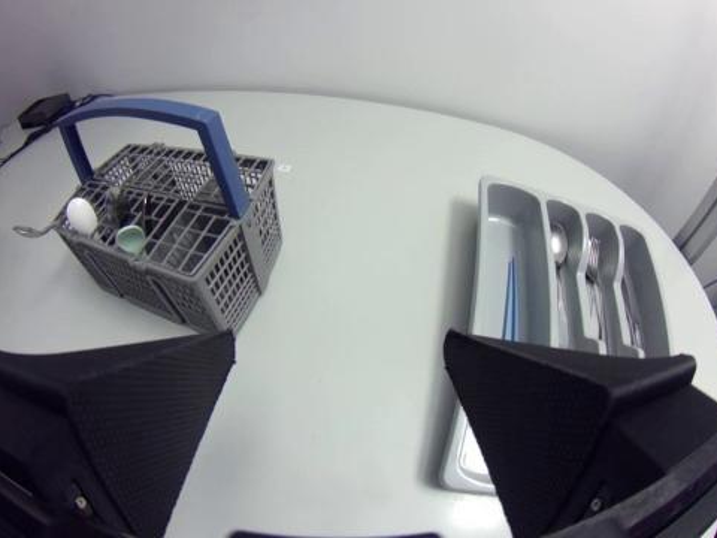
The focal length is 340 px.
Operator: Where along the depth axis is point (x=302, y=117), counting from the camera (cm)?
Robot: 54.9 cm from the camera.
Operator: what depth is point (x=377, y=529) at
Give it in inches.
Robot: Around 8.0 in.
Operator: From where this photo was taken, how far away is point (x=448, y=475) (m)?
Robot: Its depth is about 0.208 m.
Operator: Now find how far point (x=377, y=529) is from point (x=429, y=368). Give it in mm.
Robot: It's about 158 mm.
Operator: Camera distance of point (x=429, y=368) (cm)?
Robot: Depth: 31.1 cm.
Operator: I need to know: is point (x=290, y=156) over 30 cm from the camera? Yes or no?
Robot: yes
